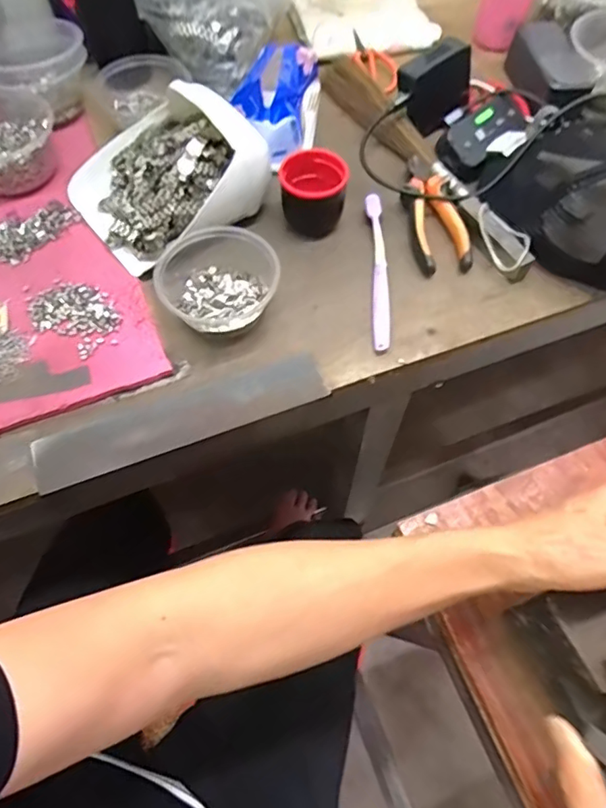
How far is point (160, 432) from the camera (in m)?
0.450
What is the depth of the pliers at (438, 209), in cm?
55.1
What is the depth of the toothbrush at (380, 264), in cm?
52.4
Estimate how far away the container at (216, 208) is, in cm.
52.4
